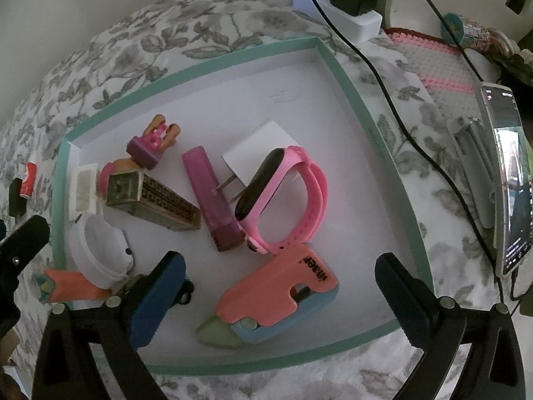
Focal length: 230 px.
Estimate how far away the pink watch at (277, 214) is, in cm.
12.4
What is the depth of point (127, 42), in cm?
25.0
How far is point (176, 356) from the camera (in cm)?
12.6
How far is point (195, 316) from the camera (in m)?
0.14
